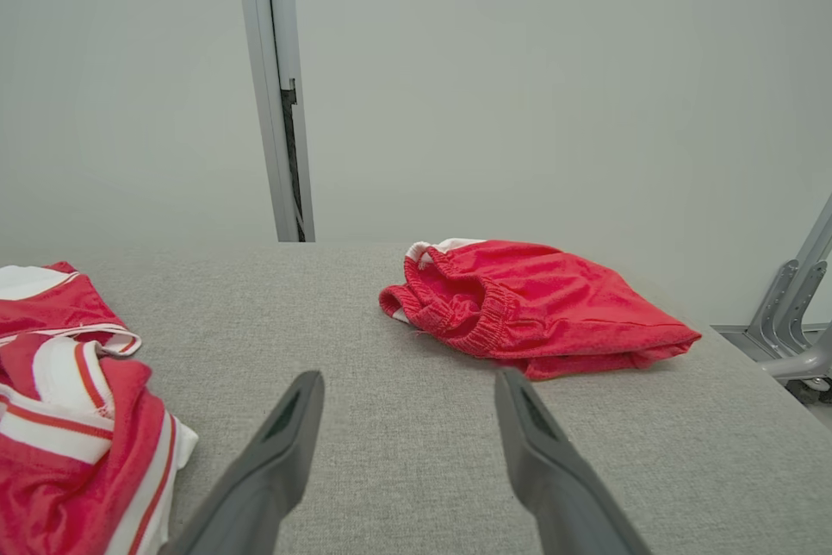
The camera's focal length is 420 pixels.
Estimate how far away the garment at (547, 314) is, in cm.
28.3
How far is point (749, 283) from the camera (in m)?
0.785
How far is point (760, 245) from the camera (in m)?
0.737
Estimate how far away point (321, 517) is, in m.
0.188
